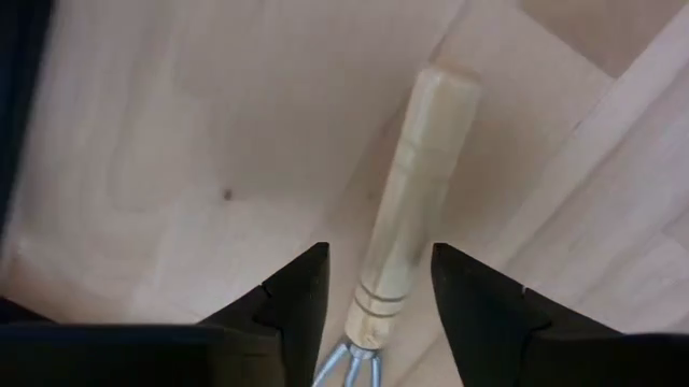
how wide would u say the pale wooden tool handle at pixel <446, 95> is
I need it in millimeters. Leave out the unit.

18

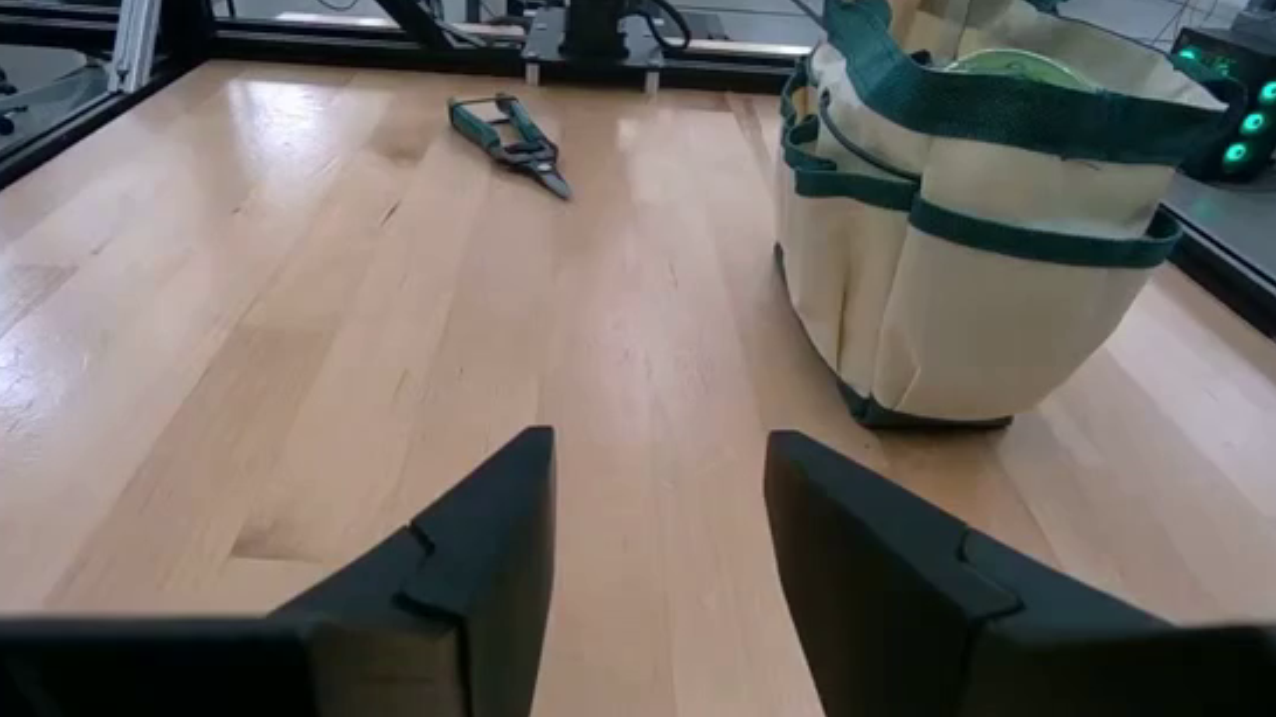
how wide would u say the bag at pixel <973, 234> is
I need it in millimeters. Leave out the unit.

140

